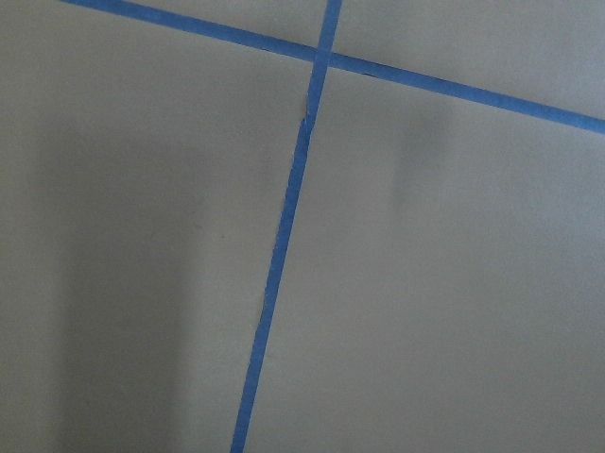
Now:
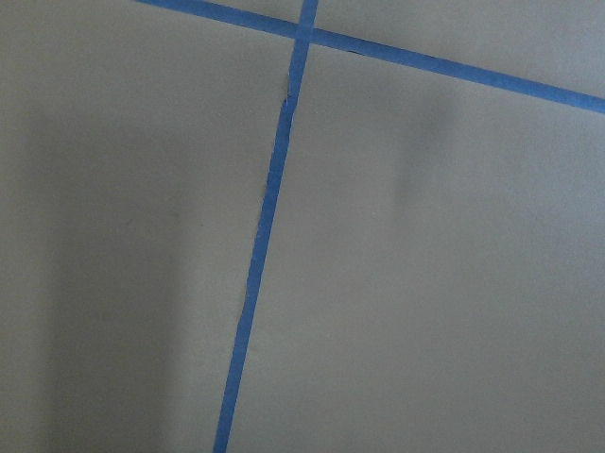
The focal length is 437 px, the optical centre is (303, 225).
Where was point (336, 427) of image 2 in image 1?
[348, 433]
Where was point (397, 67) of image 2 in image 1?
[410, 89]
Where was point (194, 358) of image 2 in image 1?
[212, 364]
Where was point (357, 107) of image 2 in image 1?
[372, 126]
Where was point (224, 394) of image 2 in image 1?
[241, 400]
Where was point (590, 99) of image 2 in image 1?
[592, 120]
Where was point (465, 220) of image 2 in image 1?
[474, 234]
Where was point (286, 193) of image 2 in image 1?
[304, 207]
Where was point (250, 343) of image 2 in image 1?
[267, 351]
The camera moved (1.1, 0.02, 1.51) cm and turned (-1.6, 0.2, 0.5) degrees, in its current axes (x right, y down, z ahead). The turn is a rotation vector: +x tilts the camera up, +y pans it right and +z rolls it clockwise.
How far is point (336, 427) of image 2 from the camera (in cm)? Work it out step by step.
Match in image 1: (348, 433)
Lens distortion: small
Corrected for the turn = (348, 433) rotated by (1.6, -0.2, -0.5) degrees = (348, 418)
Disparity in x = 348 − 336 = 12 px
Pixels from centre = 348 − 303 = 45 px
Depth = (focal length × move right − pixels from centre × move ahead) / disparity = (437 × 1.1 − 45 × 1.51) / 12 = (480.7 − 67.95) / 12 = 412.75 / 12 = 34.4 cm
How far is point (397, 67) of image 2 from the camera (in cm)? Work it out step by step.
Match in image 1: (410, 89)
Lens distortion: small
Corrected for the turn = (410, 89) rotated by (1.6, -0.2, -0.5) degrees = (408, 75)
Disparity in x = 408 − 397 = 11 px
Pixels from centre = 408 − 303 = 105 px
Depth = (focal length × move right − pixels from centre × move ahead) / disparity = (437 × 1.1 − 105 × 1.51) / 11 = (480.7 − 158.55) / 11 = 322.15 / 11 = 29.3 cm
